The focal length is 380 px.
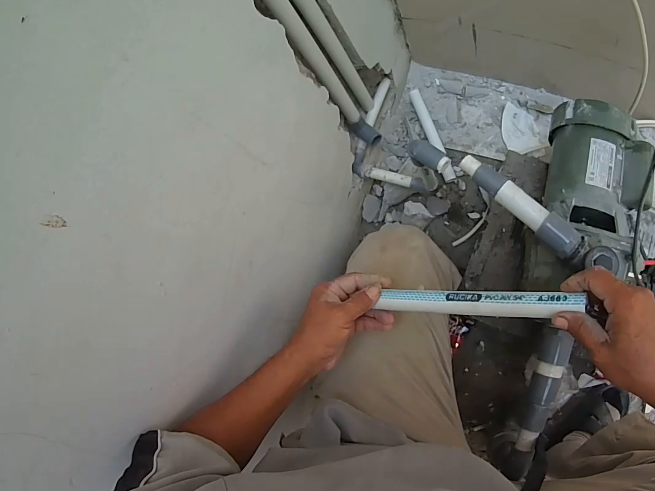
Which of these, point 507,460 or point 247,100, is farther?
point 507,460

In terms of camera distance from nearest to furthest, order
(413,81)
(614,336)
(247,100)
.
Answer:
(614,336)
(247,100)
(413,81)

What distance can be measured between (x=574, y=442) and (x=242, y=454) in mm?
569

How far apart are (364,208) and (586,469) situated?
2.191 feet

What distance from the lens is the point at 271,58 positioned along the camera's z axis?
0.404 meters

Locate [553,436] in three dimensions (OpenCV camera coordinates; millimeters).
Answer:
(425, 384, 575)

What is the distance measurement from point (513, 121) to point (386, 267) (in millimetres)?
443

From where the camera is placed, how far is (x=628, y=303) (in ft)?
0.747

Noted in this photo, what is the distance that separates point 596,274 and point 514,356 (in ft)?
1.558

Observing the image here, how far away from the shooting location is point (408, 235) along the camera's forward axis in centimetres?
61.5

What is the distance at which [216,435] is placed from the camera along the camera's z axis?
37.1cm

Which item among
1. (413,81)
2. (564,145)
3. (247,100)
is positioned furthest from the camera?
(413,81)

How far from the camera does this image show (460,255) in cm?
74.2

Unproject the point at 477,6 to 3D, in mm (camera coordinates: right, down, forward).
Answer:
(326, -582, 725)

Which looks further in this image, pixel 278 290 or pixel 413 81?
pixel 413 81

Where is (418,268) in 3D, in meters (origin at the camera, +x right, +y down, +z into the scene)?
(0.143, 0.036, 0.580)

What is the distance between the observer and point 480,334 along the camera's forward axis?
71.0 centimetres

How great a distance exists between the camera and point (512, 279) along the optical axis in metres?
0.610

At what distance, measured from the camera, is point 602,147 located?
0.436m

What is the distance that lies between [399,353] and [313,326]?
0.503ft

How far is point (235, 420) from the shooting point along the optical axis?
382 mm

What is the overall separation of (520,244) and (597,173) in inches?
8.26
